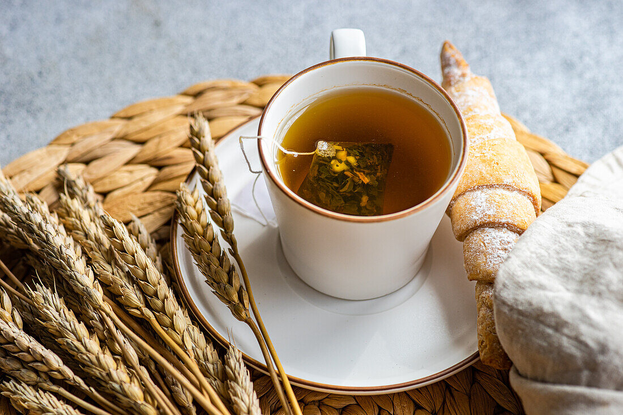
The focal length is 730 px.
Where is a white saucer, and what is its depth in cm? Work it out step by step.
Location: (331, 322)
Opposite edges: (171, 238), (475, 360)
Span in the image = sqrt((475 - 171)^2 + (360 - 238)^2) = 328 px
Actual span: about 13.4 cm
Depth = focal length * actual span / span in the image = 730 * 13.4 / 328 = 29.8 cm
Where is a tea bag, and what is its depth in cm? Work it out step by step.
Location: (348, 178)
Opposite edges: (298, 189), (388, 167)
Span in the image = sqrt((388 - 298)^2 + (189 - 167)^2) = 93 px
Actual span: about 3.8 cm
Depth = focal length * actual span / span in the image = 730 * 3.8 / 93 = 29.8 cm
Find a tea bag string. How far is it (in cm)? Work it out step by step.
Location: (260, 171)
Opposite edges: (256, 221), (267, 138)
Span in the image = sqrt((267 - 256)^2 + (221 - 138)^2) = 84 px
Actual span: about 3.7 cm
Depth = focal length * actual span / span in the image = 730 * 3.7 / 84 = 32.2 cm
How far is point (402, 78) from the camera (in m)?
0.295
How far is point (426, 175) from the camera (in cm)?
30.4
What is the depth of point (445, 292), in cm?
30.3
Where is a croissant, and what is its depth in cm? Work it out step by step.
Location: (488, 191)
Opposite edges: (448, 42), (500, 368)
Span in the image = sqrt((500 - 448)^2 + (368 - 42)^2) = 330 px
Actual span: about 14.1 cm
Depth = focal length * actual span / span in the image = 730 * 14.1 / 330 = 31.2 cm
